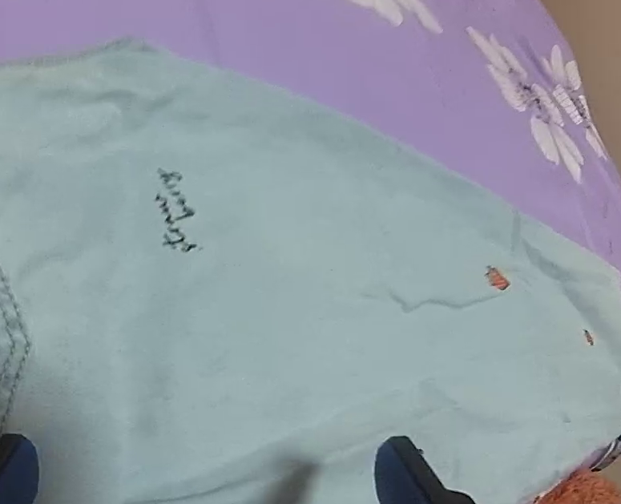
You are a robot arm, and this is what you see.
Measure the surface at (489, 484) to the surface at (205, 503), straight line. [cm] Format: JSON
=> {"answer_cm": 14.1}
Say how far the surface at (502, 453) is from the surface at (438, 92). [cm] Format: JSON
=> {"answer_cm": 28.5}
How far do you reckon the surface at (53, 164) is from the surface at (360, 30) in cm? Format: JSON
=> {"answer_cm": 29.2}
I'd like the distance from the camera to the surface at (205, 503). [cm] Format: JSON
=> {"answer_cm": 12.1}
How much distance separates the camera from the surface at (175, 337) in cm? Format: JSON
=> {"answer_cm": 14.0}
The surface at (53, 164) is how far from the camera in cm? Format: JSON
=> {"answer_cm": 13.9}
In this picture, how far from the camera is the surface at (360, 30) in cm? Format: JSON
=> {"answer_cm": 36.0}
